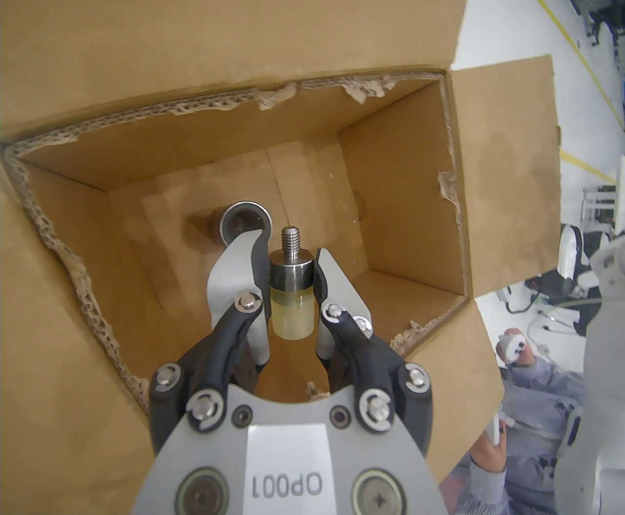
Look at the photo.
Now determine: the spot at pixel (389,1) or the spot at pixel (443,460), which is farther from the camera?
A) the spot at pixel (389,1)
B) the spot at pixel (443,460)
-> B)
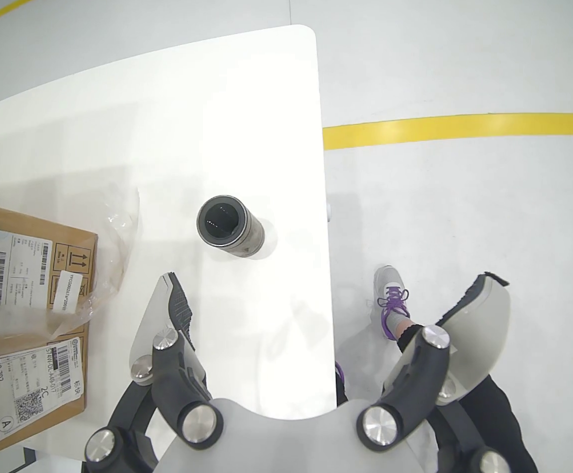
Now determine: the spot at pixel (260,2) or the spot at pixel (539,81), which is farther from the camera?
A) the spot at pixel (260,2)
B) the spot at pixel (539,81)
-> A)
